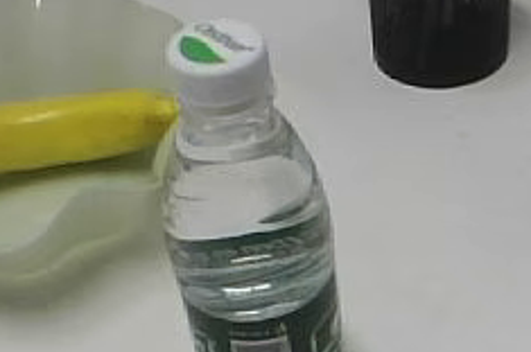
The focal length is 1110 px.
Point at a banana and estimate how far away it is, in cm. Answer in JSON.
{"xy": [35, 134], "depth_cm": 54.3}
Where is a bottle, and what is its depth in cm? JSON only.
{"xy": [245, 208], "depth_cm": 36.4}
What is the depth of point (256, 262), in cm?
37.6
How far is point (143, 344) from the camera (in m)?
0.49
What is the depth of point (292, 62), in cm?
63.9
